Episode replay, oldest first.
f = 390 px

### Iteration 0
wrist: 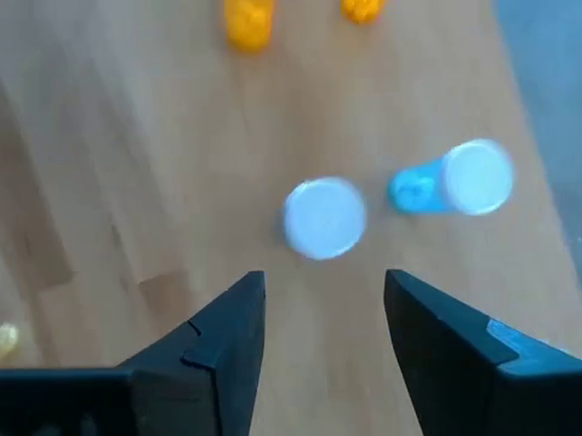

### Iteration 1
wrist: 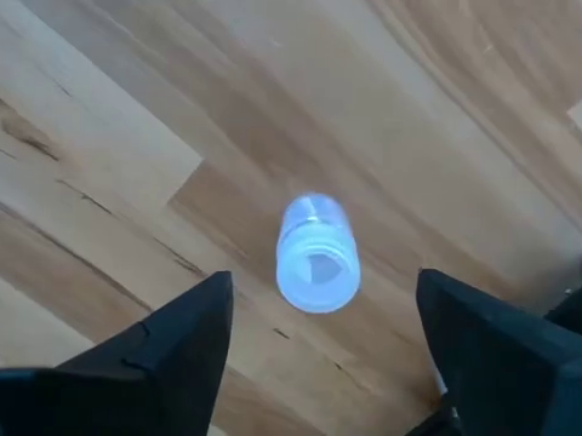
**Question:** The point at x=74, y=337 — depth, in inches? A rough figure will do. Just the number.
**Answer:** 9

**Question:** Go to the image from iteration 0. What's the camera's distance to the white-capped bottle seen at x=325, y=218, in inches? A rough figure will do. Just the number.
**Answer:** 5

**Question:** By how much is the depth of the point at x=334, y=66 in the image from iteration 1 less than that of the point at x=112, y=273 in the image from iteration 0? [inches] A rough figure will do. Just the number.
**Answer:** 5

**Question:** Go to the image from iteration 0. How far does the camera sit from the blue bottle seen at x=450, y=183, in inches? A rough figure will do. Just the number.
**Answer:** 5

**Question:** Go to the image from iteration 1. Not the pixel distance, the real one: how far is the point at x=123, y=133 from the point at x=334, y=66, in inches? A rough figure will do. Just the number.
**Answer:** 4

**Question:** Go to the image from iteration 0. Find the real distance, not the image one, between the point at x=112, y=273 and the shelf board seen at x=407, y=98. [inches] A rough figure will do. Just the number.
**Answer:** 10

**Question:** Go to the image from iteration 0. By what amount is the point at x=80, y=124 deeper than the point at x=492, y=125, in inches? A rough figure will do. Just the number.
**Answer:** 4

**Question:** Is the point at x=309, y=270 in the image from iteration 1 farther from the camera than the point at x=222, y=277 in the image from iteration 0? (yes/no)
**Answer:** no

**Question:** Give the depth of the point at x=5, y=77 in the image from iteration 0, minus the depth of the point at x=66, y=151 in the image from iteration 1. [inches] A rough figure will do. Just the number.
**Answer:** 4

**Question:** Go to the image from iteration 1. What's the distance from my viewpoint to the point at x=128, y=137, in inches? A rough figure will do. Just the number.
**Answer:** 8

